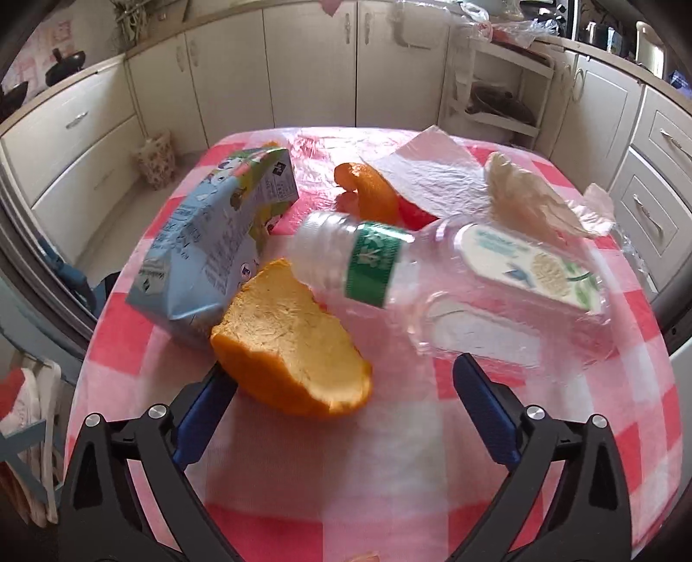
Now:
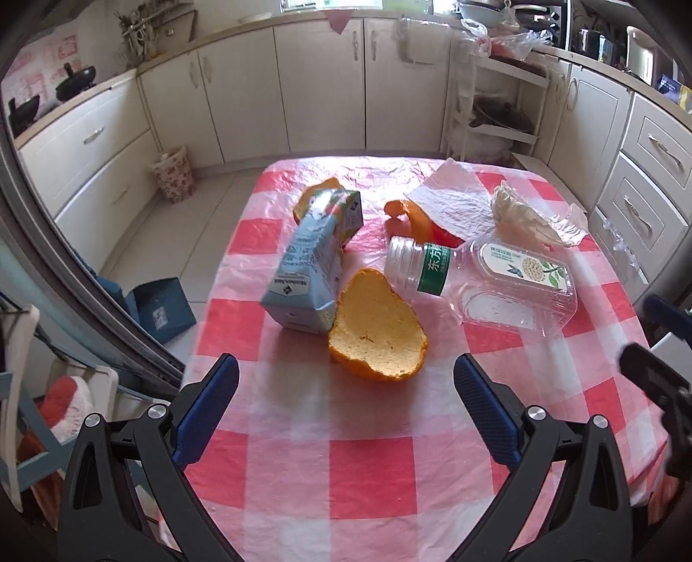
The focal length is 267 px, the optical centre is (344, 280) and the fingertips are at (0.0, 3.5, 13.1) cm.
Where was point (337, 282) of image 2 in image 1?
[246, 275]
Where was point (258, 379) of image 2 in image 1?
[137, 401]
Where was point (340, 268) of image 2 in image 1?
[256, 256]
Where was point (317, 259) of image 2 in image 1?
[195, 239]
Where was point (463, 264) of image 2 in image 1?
[424, 257]
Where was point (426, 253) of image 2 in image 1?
[358, 236]
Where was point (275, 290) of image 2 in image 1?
[137, 284]
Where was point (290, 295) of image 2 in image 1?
[148, 294]
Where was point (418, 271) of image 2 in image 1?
[343, 265]
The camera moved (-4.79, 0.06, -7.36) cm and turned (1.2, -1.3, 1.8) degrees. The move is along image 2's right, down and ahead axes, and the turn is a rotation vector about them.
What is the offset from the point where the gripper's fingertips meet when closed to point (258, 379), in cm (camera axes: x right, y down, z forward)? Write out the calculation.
Same point in image 1: (137, 401)
Lens distortion: too large to triangulate
Depth ~ 17.6 cm
Right of the camera ~ -6.2 cm
Down from the camera ~ 7.1 cm
Offset = (right, down, depth) - fingertips = (-6.2, 7.1, 17.6) - (0.0, 3.5, 13.1) = (-6.2, 3.6, 4.5) cm
Between the fingers? no
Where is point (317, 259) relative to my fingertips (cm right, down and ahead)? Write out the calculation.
Same point in image 1: (195, 239)
Lens distortion: too large to triangulate
Depth ~ 18.4 cm
Right of the camera = (x - centre x) * depth / focal length = (317 - 344) * 18.4 / 267 = -1.9 cm
Down from the camera = (y - centre y) * depth / focal length = (259 - 280) * 18.4 / 267 = -1.4 cm
Offset = (right, down, depth) - fingertips = (-1.9, -1.4, 18.4) - (0.0, 3.5, 13.1) = (-1.9, -4.9, 5.3) cm
Between the fingers? no
